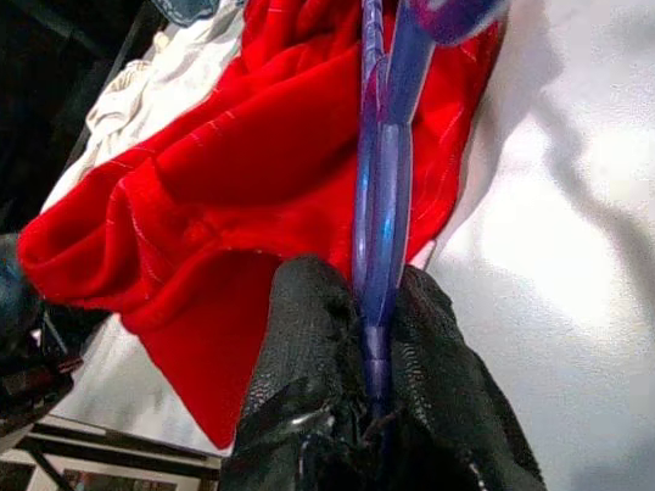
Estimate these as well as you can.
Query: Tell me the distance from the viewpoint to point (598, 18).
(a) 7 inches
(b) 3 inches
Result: a
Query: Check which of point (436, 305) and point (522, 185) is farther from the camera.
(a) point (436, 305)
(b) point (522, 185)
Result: b
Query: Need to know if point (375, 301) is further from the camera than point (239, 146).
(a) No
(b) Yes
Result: a
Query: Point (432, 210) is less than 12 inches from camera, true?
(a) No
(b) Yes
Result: b
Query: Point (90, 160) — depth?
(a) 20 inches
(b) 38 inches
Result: a
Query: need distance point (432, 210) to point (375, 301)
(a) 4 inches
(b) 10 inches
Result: a
